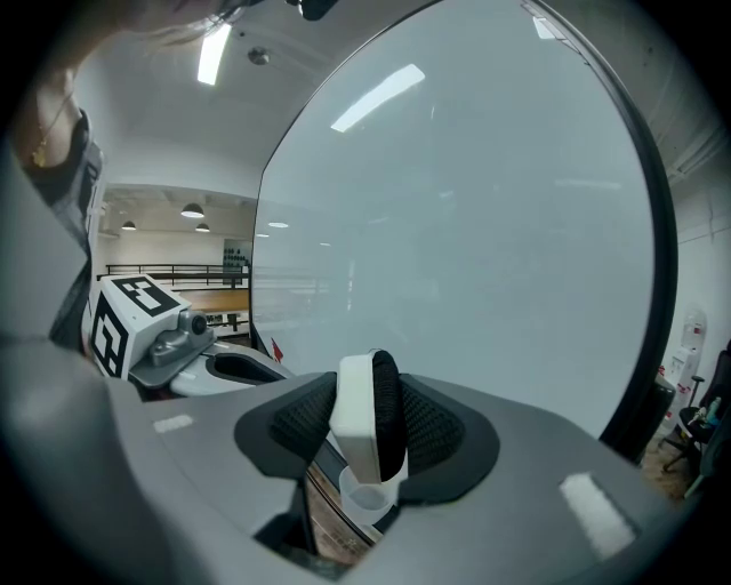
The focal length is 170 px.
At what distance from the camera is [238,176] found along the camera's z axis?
6.023 ft

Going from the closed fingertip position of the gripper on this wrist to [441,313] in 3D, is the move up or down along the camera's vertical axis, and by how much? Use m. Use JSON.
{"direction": "up", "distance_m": 0.033}

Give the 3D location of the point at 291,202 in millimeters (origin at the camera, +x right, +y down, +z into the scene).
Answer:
(-189, -219, 388)

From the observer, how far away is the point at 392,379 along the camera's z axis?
10.2cm

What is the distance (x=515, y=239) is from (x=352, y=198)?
0.643 ft

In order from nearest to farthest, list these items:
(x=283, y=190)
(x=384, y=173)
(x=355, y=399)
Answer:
(x=355, y=399) < (x=384, y=173) < (x=283, y=190)

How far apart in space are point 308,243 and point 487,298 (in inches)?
11.77

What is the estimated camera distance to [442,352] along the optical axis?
13.9 centimetres

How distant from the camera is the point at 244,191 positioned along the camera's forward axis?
6.408 ft

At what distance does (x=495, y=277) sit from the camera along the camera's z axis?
0.11 m

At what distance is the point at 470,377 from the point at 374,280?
13.6cm

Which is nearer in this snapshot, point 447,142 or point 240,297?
point 447,142

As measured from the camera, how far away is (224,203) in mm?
3366

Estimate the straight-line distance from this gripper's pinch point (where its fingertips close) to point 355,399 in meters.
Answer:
0.02

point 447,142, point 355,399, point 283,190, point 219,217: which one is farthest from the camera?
point 219,217

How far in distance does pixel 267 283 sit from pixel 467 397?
0.65 meters

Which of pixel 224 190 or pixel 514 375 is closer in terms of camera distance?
pixel 514 375

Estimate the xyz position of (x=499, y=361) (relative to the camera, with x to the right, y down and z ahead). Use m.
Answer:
(0.099, 0.053, 0.105)

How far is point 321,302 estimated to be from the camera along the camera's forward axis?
0.941 ft

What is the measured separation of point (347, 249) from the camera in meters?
0.23

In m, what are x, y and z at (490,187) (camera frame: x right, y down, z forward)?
(0.094, -0.078, 0.104)

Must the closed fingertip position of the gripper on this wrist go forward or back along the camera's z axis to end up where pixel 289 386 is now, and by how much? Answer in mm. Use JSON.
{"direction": "back", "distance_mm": 25}

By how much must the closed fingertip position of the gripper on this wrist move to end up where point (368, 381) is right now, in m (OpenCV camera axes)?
(0.008, 0.003, -0.007)

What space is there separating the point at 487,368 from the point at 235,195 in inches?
117.98

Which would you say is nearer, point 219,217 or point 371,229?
point 371,229

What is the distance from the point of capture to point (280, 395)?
7.0cm

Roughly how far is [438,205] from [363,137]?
16.7 centimetres
